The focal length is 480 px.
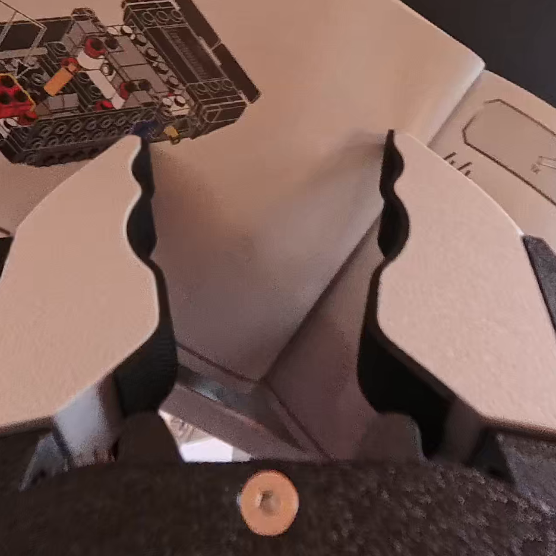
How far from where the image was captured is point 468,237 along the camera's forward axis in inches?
3.59

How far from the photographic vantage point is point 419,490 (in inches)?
2.26

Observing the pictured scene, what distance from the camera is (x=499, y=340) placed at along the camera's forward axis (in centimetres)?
7.5

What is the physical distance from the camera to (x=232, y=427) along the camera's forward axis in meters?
0.164

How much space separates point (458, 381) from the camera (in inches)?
2.78

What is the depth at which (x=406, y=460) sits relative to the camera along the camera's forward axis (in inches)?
2.36

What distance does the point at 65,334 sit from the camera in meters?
0.075

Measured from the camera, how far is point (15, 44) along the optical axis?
0.115 meters

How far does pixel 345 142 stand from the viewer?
0.136 metres
